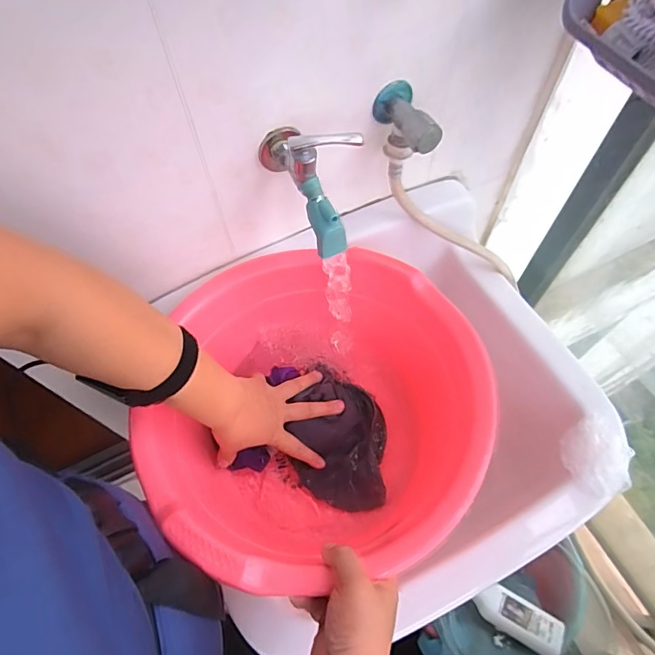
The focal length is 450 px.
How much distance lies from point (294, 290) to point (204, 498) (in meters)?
0.28

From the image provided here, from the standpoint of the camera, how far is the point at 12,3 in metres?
0.30

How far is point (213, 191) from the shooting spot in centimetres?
49.2

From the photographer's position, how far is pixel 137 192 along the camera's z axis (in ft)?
1.47

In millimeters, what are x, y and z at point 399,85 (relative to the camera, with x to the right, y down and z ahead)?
(79, -266, 500)

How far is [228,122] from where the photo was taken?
442mm

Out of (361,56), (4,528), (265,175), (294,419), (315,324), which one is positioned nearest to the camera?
(4,528)

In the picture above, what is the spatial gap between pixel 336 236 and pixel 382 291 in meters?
0.13

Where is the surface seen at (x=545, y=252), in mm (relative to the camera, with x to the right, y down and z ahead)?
(357, -123, 744)

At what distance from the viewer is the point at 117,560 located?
311 mm

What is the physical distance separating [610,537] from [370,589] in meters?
1.00

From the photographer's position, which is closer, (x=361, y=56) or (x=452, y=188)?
(x=361, y=56)

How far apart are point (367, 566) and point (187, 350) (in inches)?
9.67

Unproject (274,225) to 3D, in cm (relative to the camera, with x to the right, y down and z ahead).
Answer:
(-6.8, -13.1, 58.4)

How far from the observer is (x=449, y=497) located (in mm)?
421

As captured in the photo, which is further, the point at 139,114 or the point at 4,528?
the point at 139,114

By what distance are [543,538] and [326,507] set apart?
25.4 centimetres

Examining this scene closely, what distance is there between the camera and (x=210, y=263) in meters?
0.58

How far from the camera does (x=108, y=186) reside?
1.412 feet

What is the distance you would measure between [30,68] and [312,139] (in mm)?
230

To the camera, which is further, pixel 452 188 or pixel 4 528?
pixel 452 188

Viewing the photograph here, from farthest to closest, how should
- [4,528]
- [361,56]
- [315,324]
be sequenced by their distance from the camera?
[315,324], [361,56], [4,528]

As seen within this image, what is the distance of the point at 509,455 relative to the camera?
2.002ft
